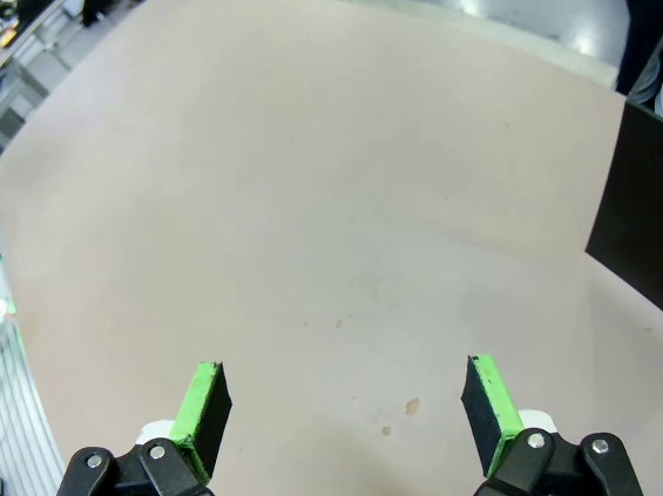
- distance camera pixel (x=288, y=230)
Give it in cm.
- About 35.6cm from the camera.
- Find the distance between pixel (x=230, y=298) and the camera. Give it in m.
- About 0.345m from the camera.
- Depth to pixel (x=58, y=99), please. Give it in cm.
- I'd say 74.2cm.
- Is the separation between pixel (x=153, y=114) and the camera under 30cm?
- no
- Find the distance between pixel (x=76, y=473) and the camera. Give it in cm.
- Looks like 7.8cm.
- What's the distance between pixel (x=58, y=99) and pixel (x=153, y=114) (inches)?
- About 16.5in, straight-line.
